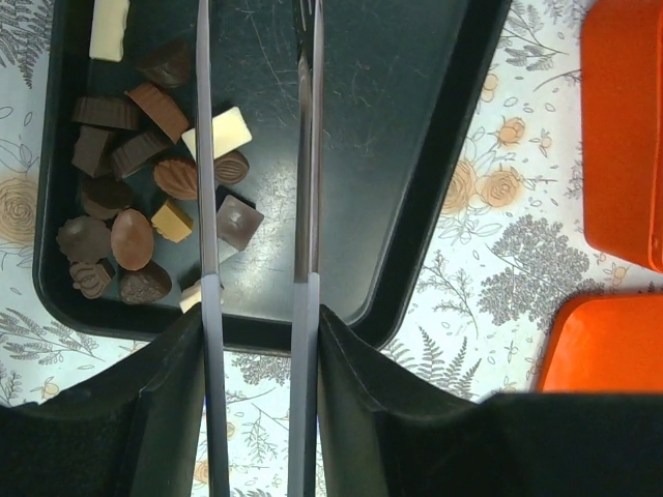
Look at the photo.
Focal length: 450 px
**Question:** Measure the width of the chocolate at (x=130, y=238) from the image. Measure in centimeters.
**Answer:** 2.5 cm

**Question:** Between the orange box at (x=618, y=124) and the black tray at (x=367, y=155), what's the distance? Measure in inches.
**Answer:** 6.4 in

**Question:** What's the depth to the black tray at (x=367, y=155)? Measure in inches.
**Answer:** 11.5 in

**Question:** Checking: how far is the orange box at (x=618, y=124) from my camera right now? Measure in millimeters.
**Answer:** 284 mm

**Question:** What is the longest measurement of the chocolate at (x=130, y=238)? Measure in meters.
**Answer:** 0.037 m

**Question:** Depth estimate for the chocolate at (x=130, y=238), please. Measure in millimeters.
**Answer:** 266 mm

